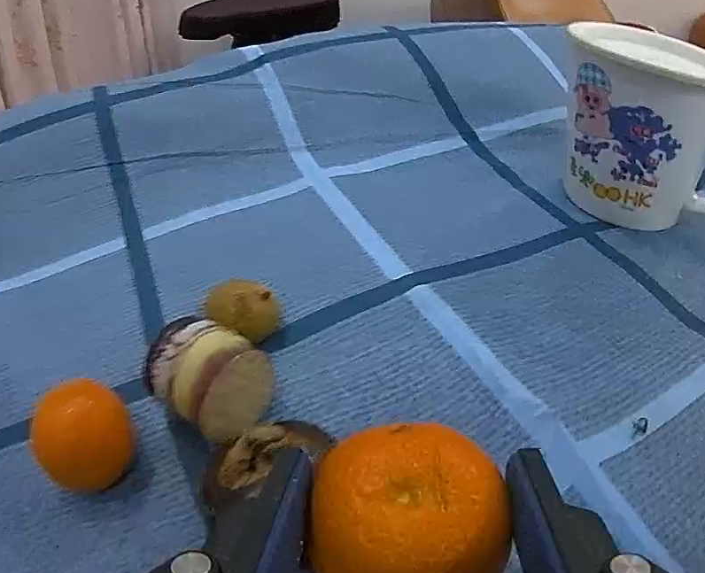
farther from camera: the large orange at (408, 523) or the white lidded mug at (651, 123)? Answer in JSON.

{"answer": "white lidded mug"}

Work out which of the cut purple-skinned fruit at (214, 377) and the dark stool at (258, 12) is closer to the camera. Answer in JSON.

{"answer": "cut purple-skinned fruit"}

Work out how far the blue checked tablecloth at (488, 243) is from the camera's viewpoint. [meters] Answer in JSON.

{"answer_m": 0.25}

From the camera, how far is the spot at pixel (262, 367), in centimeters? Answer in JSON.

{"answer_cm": 17}

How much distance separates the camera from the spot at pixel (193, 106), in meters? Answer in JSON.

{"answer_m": 0.31}

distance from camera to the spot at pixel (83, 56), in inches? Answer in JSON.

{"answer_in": 65}

